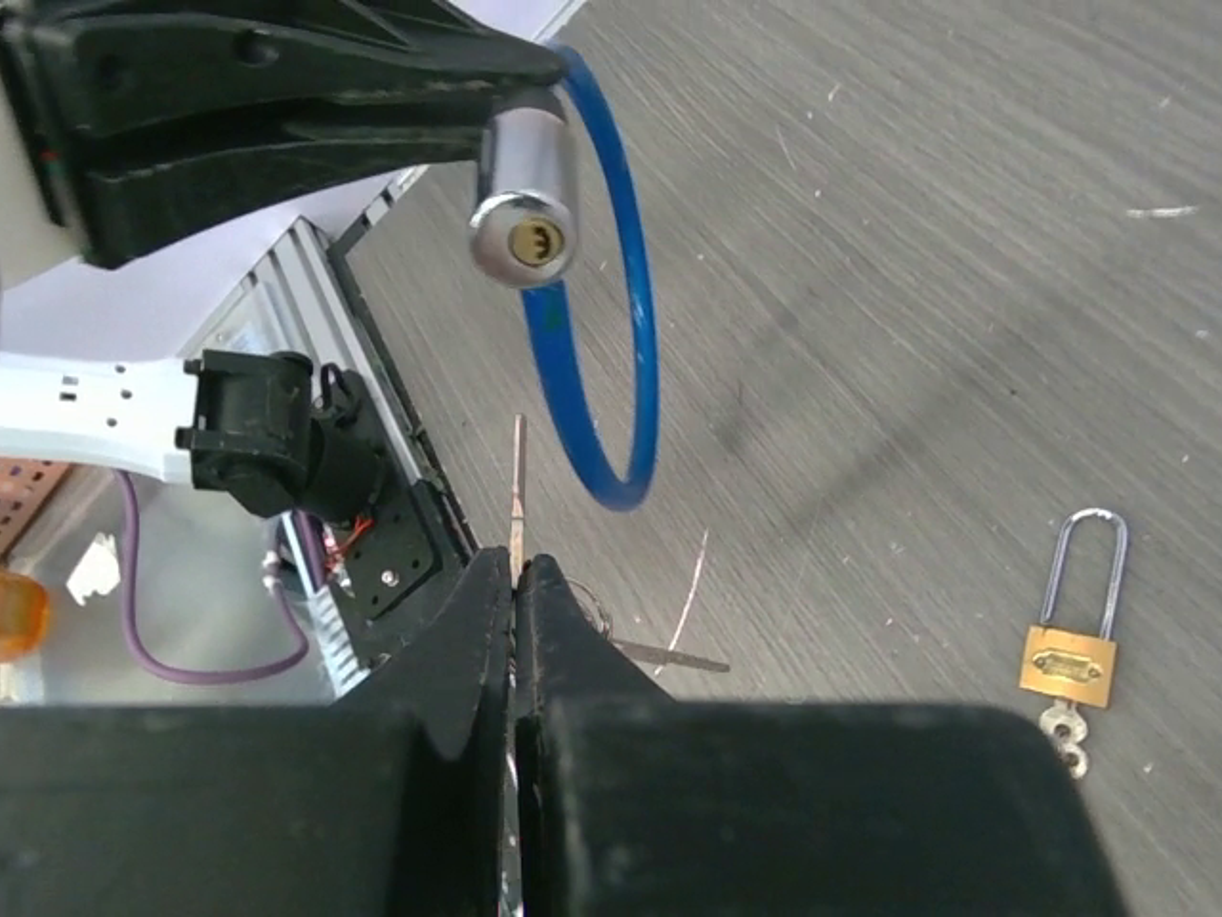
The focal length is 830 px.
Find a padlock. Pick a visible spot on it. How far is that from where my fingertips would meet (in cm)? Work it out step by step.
Where the fingertips would meet: pixel (511, 569), depth ≈ 14.9 cm
Padlock: pixel (1070, 660), depth ≈ 31.8 cm
Forward = object depth - fingertip depth = 31.8 - 14.9 = 16.9 cm
Right of the fingertips ≈ 21.4 cm
Down from the fingertips ≈ 5.6 cm
Total distance = √(forward² + right² + down²) = √(16.9² + 21.4² + 5.6²) = 27.8 cm
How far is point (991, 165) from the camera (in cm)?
40.8
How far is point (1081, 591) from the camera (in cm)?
33.2
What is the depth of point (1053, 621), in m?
0.33
